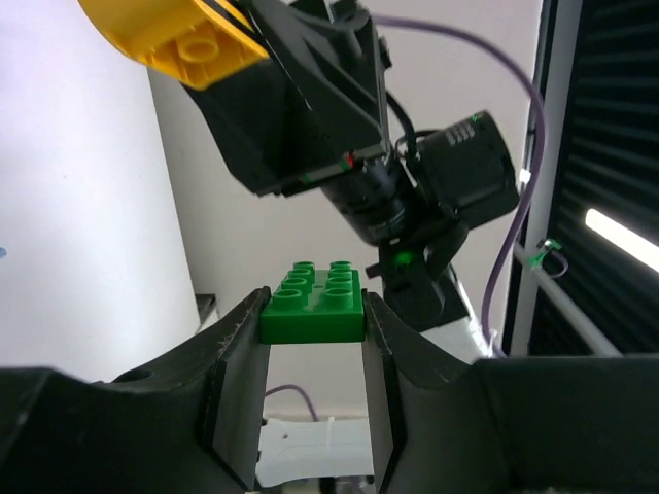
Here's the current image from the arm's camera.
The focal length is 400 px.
**How much distance lies between the spot at (637, 274) and the spot at (637, 171), point to point?
1) 129.8 centimetres
2) 64.6 centimetres**
2)

**in the picture how much farther away the spot at (637, 171) is than the spot at (192, 139)
1) 184.1 centimetres
2) 45.6 centimetres
3) 115.6 centimetres
4) 72.6 centimetres**
1)

**What's the distance between the green lego at (314, 304) and the spot at (391, 152)?
1) 5.1 centimetres
2) 15.3 centimetres
3) 8.9 centimetres**
2)

**Depth-wise, the spot at (13, 220) or the green lego at (314, 304): which comes first?
1) the spot at (13, 220)
2) the green lego at (314, 304)**
2)

**Where along the depth axis is the spot at (311, 465), counting from the camera?
1) 97.0 centimetres
2) 47.3 centimetres**
2)

**Of the spot at (391, 152) and the spot at (637, 274), which one is farther from the camera?
1) the spot at (637, 274)
2) the spot at (391, 152)**
1)

